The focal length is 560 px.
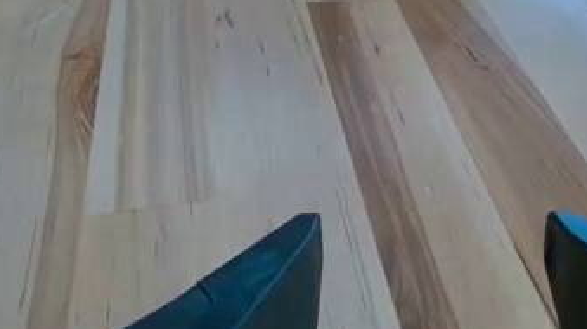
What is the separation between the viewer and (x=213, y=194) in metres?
0.191

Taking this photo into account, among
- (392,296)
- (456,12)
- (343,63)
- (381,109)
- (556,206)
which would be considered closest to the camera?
(392,296)

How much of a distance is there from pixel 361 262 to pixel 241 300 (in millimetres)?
103

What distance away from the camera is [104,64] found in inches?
9.30

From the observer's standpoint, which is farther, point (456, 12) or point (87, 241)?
point (456, 12)

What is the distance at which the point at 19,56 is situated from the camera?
24.0 centimetres

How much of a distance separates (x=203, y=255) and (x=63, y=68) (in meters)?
0.107

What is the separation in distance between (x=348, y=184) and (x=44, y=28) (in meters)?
0.150

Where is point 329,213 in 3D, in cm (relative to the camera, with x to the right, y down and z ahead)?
(1.3, 1.6, 18.4)

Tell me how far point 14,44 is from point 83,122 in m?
0.059

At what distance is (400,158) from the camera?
200 mm

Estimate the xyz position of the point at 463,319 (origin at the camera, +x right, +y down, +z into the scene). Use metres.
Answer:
(0.049, 0.045, 0.158)

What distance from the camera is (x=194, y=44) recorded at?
9.66 inches

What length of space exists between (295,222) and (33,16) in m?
0.206

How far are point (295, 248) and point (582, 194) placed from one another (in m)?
0.141

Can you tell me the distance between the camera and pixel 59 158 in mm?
202

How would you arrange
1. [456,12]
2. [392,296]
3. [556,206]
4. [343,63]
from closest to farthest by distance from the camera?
[392,296] < [556,206] < [343,63] < [456,12]

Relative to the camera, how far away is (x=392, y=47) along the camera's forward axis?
0.244 meters

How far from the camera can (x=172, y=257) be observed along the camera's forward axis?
6.90 inches

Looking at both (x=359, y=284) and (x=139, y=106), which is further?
(x=139, y=106)

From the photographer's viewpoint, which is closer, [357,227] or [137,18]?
[357,227]

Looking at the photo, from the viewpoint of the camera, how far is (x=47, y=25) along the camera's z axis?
25.4 cm

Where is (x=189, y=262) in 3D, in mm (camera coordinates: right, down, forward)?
(-29, 28, 174)
